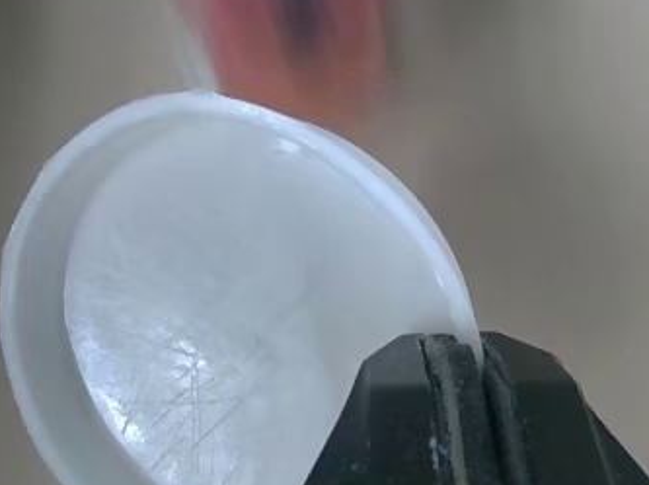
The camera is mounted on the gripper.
Depth of point (38, 316) from the viewer, in mm? Tell me briefly. About 118 millimeters.
How far into the scene is the lid at (209, 404), counting from the camera, in mm? Tell me briefly. It's roughly 114 millimeters from the lens.
In the actual world, the lid at (209, 404) is how far from point (267, 423), in mm? Tell me briefly. That's roughly 9 millimeters.
How far is point (441, 380) from me, looking through this camera, in mm? Tell me briefly. Roughly 75 millimeters.
How far is point (71, 324) to point (121, 322), in mm? Tell me briefly. Best guess: 8 millimeters.
Please report the distance between the lens and point (121, 322). Measure in mm. Tell me briefly. It's 117 millimeters away.
